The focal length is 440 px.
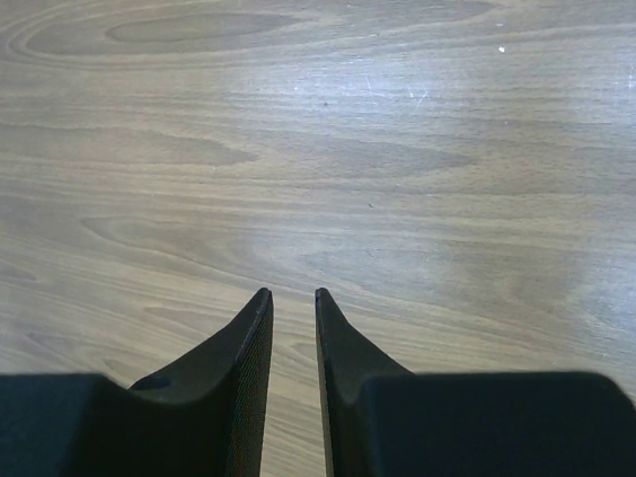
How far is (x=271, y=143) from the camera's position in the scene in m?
0.279

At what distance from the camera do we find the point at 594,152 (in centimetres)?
20.6

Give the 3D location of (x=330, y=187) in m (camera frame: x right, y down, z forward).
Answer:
(0.008, -0.031, 0.268)

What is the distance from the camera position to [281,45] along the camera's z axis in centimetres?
26.0

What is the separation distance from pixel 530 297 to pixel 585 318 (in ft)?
0.090

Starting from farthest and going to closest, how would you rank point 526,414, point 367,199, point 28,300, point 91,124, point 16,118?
point 28,300 → point 16,118 → point 91,124 → point 367,199 → point 526,414

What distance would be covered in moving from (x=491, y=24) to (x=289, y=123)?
0.121 m

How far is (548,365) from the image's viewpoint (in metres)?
0.238

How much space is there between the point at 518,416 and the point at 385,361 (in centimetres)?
5.6

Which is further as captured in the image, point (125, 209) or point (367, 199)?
point (125, 209)

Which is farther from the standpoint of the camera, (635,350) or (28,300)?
(28,300)

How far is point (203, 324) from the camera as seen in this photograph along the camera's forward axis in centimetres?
34.4

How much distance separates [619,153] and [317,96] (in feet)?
0.509

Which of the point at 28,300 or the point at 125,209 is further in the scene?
the point at 28,300

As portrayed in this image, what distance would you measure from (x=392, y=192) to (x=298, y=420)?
185 millimetres

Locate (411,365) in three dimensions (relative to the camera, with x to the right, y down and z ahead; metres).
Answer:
(0.057, 0.079, 0.274)

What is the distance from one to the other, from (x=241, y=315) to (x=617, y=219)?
0.612 feet

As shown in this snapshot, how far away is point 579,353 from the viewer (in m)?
0.230

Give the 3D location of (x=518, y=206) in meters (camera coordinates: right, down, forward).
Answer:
(0.102, -0.016, 0.226)

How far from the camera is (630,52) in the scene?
7.54 inches

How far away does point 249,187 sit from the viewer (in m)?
0.294

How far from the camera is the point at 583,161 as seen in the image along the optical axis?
8.22 inches

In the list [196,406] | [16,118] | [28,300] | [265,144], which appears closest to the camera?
[196,406]
